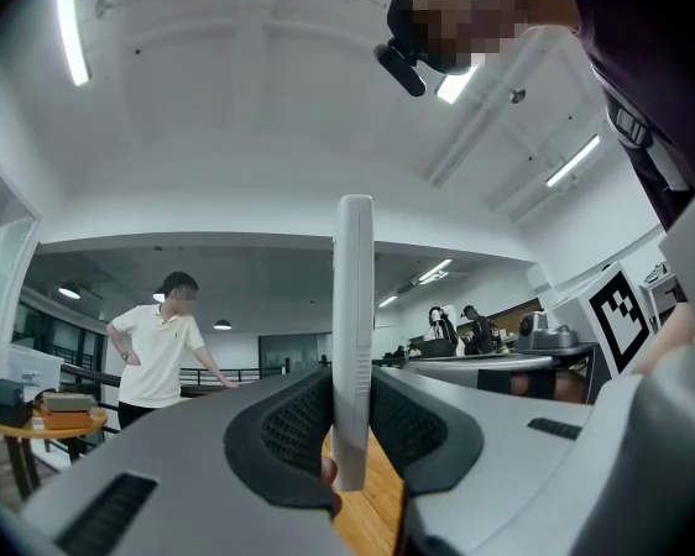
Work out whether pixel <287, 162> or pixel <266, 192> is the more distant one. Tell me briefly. Pixel <287, 162>, I'd say.
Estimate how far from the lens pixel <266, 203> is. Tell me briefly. 171 centimeters or so.
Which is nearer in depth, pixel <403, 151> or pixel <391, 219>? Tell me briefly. Going with pixel <391, 219>.
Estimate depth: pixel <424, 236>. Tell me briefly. 224 centimeters from the camera.
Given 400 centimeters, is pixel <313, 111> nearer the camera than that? Yep
